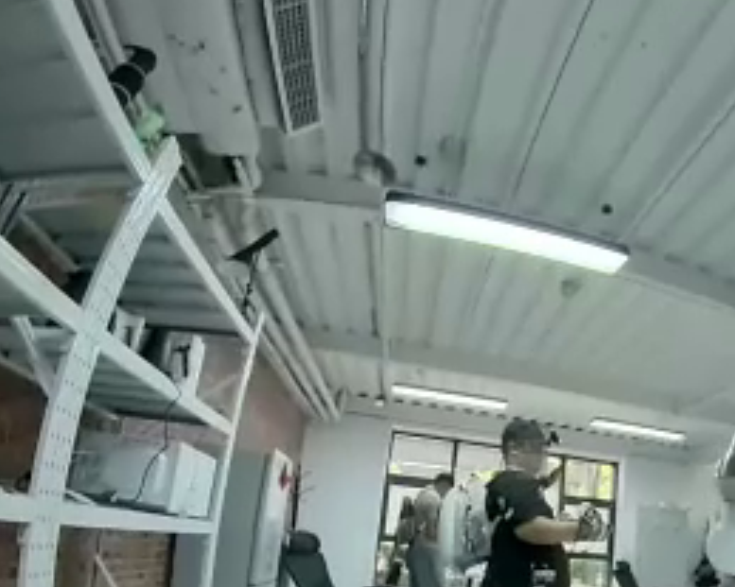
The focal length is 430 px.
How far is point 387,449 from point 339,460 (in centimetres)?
57.2

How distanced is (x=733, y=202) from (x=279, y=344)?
3.235 meters

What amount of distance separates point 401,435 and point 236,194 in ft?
10.837

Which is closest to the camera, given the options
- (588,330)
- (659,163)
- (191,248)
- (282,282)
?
(191,248)

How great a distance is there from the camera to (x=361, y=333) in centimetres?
419.0

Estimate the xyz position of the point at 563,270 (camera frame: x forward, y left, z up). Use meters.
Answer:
(2.704, -1.238, 0.209)

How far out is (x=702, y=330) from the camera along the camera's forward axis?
8.787ft

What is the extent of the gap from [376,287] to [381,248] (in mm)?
592

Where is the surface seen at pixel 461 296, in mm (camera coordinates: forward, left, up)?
(3305, -689, -4)

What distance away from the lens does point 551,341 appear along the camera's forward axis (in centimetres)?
351.2

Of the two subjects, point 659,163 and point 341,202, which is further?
point 341,202

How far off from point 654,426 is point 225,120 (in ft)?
14.451

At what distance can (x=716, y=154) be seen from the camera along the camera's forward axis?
5.441ft

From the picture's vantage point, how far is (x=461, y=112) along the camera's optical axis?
6.709 feet

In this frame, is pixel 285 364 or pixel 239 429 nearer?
pixel 239 429

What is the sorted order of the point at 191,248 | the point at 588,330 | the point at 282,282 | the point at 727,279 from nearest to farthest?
the point at 191,248 → the point at 727,279 → the point at 588,330 → the point at 282,282

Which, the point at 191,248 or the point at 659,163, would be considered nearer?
the point at 191,248

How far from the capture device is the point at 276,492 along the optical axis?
8.452ft

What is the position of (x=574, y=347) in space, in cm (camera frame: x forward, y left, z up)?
(348.0, -177.0, -38.8)

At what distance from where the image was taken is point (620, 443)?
3912 millimetres

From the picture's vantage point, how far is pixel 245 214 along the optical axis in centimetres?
246.0

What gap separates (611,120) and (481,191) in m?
0.794

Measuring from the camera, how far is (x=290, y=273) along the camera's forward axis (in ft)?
11.669
